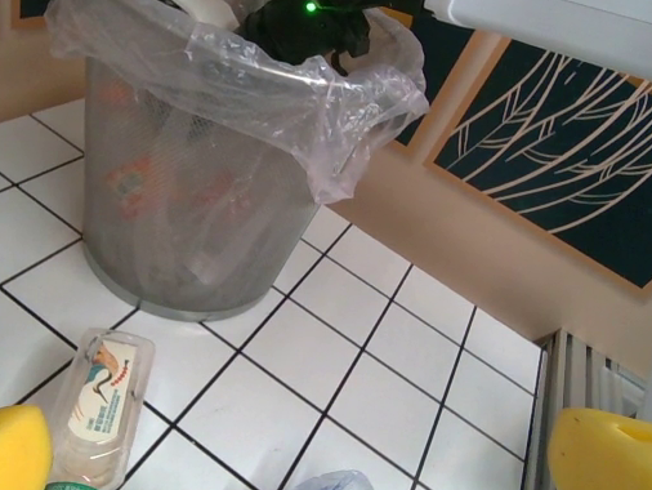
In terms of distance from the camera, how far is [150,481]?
1.215ft

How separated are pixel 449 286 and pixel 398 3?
55.2 cm

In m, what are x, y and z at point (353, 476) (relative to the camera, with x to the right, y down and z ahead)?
(0.020, 0.171, 0.376)

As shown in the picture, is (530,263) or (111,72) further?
(530,263)

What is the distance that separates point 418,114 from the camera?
1.207ft

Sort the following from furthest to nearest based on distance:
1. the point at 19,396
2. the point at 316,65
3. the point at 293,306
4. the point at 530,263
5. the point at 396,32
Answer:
the point at 530,263 > the point at 293,306 > the point at 396,32 > the point at 19,396 > the point at 316,65

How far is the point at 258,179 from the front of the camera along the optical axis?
1.236 feet

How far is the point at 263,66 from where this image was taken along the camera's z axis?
0.961 ft

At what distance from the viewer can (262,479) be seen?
1.335ft

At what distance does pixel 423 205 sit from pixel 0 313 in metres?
0.538

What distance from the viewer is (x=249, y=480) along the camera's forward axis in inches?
15.84

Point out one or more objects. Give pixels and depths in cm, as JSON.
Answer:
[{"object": "bin", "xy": [205, 179], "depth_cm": 37.5}, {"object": "beige-labelled bottle", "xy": [95, 405], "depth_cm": 33.5}]

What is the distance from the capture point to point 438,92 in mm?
659

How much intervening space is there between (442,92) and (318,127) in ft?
1.272

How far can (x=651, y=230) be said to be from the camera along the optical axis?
2.081 ft

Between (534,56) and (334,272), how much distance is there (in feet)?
1.119

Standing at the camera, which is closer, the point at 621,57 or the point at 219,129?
the point at 621,57

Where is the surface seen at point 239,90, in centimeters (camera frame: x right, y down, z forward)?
(-5.2, -9.2, 30.2)
